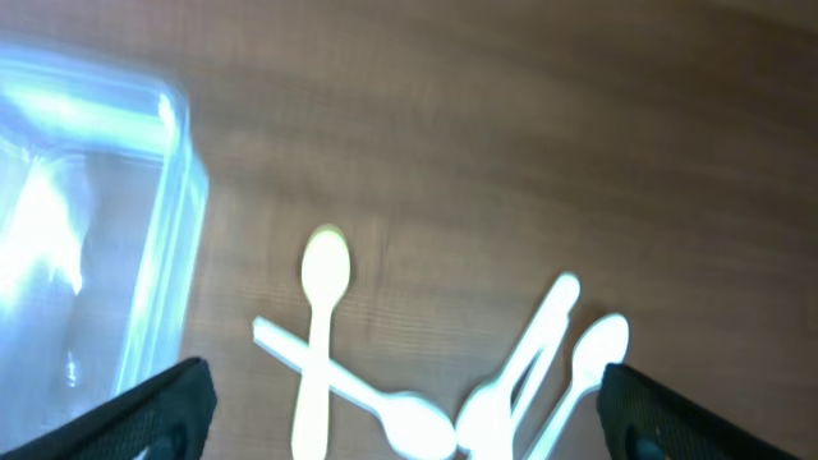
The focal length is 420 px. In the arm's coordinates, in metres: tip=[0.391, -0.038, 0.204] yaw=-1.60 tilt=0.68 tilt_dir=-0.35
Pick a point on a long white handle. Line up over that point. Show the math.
Long white handle: at (274, 339)
Going straight down, the gripper lands at: (331, 337)
Gap right in the image ≈ -0.039 m
Gap up in the image ≈ -0.001 m
Image right, in the arm's axes = (cos(yaw), sin(yaw)) = (cos(-1.60), sin(-1.60)) = (-0.029, -1.000)
Image up, in the arm's axes = (-sin(yaw), cos(yaw)) = (1.000, -0.029)
Move = gap right × image right + gap up × image up = -0.039 × (-0.029, -1.000) + (-0.001) × (1.000, -0.029) = (0.000, 0.039) m
Target = tip + move = (0.391, -0.038) + (0.000, 0.039) = (0.391, 0.001) m
Distance to move = √(0.000² + 0.039²) = 0.039 m
Lined up already (within 0.02 m)? 0.039 ≥ 0.02, so no
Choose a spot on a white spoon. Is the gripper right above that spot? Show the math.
White spoon: at (416, 422)
Going straight down, the gripper lands at: (331, 337)
Gap right in the image ≈ 0.063 m
Gap up in the image ≈ -0.059 m
Image right, in the arm's axes = (cos(yaw), sin(yaw)) = (cos(-1.60), sin(-1.60)) = (-0.029, -1.000)
Image up, in the arm's axes = (-sin(yaw), cos(yaw)) = (1.000, -0.029)
Move = gap right × image right + gap up × image up = 0.063 × (-0.029, -1.000) + (-0.059) × (1.000, -0.029) = (-0.061, -0.061) m
Target = tip + move = (0.391, -0.038) + (-0.061, -0.061) = (0.330, -0.099) m
Distance to move = √((-0.061)² + (-0.061)²) = 0.086 m
Lined up (within 0.02 m)? 0.086 ≥ 0.02, so no
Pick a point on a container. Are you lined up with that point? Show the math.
Container: at (104, 176)
Going straight down, the gripper lands at: (331, 337)
Gap right in the image ≈ -0.160 m
Gap up in the image ≈ 0.106 m
Image right, in the arm's axes = (cos(yaw), sin(yaw)) = (cos(-1.60), sin(-1.60)) = (-0.029, -1.000)
Image up, in the arm's axes = (-sin(yaw), cos(yaw)) = (1.000, -0.029)
Move = gap right × image right + gap up × image up = -0.160 × (-0.029, -1.000) + 0.106 × (1.000, -0.029) = (0.111, 0.157) m
Target = tip + move = (0.391, -0.038) + (0.111, 0.157) = (0.502, 0.119) m
Distance to move = √(0.111² + 0.157²) = 0.192 m
Lined up (within 0.02 m)? 0.192 ≥ 0.02, so no
